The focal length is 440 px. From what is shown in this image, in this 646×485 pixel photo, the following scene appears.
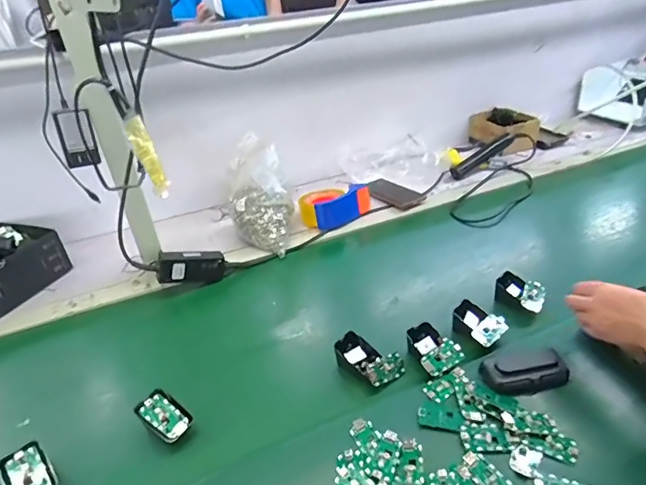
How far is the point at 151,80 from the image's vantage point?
119.3 centimetres

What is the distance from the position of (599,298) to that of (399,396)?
27.4 centimetres

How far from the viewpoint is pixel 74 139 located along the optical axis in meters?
0.652

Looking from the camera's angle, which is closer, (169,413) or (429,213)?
(169,413)

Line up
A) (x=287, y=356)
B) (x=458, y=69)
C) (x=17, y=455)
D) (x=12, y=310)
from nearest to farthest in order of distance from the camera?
(x=17, y=455)
(x=287, y=356)
(x=12, y=310)
(x=458, y=69)

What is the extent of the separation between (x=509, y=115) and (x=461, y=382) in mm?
960

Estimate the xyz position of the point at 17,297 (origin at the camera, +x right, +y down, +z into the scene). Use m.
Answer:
(-0.537, 0.097, 0.774)

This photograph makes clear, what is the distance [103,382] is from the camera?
64.2 centimetres

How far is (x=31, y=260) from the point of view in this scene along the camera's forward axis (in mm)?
812

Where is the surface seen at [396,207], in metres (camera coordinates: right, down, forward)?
(0.168, -0.080, 1.005)

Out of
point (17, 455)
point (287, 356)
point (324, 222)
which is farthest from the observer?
point (324, 222)

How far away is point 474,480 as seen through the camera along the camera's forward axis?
0.478 meters

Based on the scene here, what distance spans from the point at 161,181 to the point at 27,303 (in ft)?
1.964

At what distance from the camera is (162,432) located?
53.6cm

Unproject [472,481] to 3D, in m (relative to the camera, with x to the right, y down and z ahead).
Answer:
(0.162, 0.259, 0.476)

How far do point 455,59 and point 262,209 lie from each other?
3.664ft

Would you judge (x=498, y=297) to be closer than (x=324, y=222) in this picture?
Yes

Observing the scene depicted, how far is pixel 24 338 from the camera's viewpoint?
2.610 ft

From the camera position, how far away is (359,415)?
555 mm

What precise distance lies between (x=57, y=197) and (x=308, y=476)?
3.085 ft

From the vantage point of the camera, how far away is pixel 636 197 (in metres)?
1.516

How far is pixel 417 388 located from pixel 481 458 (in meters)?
0.110
